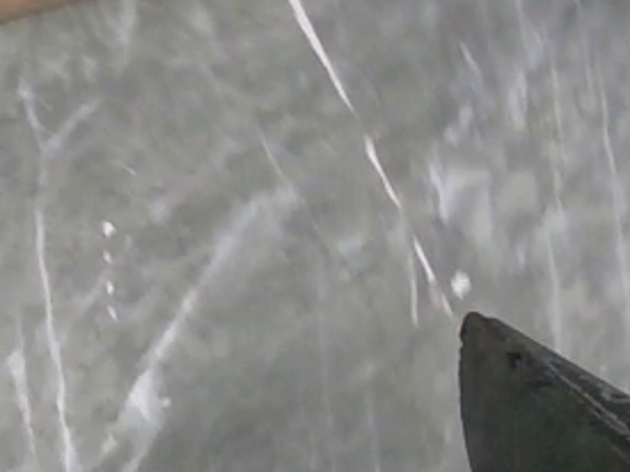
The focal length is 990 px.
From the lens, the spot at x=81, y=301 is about 33 centimeters away.
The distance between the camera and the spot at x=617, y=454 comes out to 10 centimeters.
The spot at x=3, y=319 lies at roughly 33 centimeters from the camera.
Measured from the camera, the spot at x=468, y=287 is 37 centimeters away.
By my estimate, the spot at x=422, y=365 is 36 centimeters from the camera.
